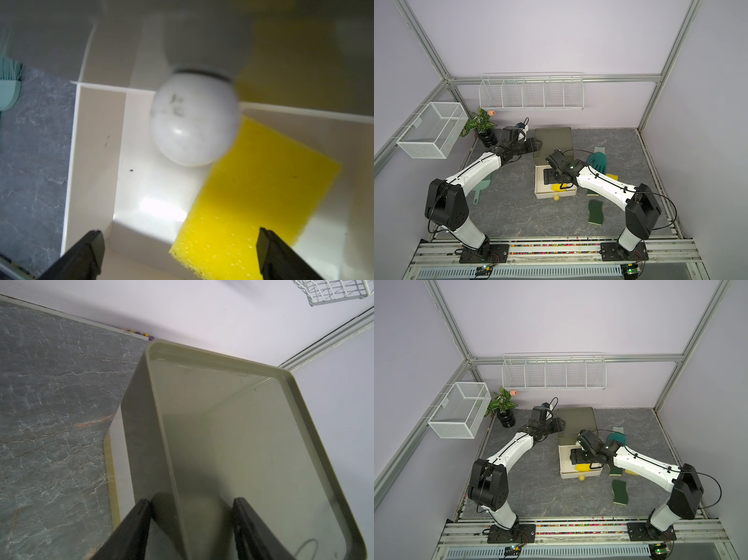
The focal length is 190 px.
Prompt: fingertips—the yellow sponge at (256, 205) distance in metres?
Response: 0.061

